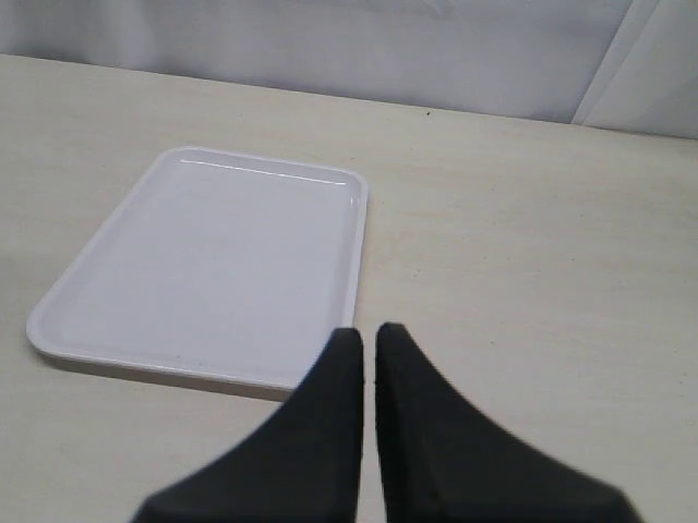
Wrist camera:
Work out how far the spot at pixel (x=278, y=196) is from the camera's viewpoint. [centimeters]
49.2 cm
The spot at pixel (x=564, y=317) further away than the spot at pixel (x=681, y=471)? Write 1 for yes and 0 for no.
1
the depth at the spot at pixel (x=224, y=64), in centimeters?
69.4 cm
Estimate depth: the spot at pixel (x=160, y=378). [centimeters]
32.3 cm
